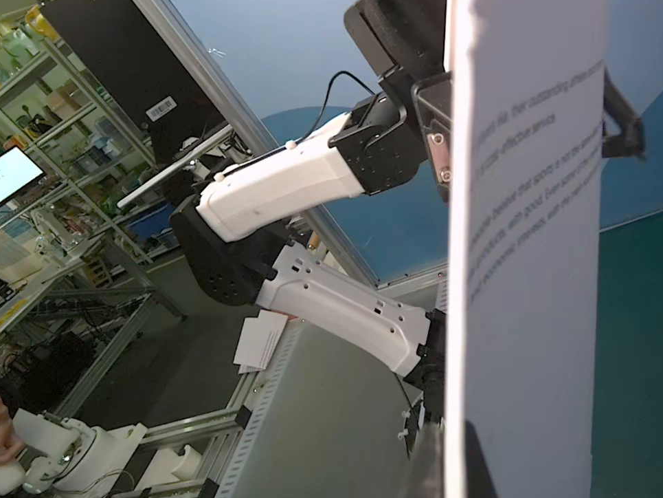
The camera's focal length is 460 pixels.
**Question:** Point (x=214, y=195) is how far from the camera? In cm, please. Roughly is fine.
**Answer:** Around 52 centimeters

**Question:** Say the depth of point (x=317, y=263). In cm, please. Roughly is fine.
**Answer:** Around 57 centimeters

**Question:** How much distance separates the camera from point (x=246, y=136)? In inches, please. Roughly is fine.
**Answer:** Around 33 inches

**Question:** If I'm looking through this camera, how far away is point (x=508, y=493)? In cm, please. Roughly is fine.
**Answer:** Around 9 centimeters

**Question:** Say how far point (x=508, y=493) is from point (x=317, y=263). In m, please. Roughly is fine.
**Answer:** Around 0.49 meters

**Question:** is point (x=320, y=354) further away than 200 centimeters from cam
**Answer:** No

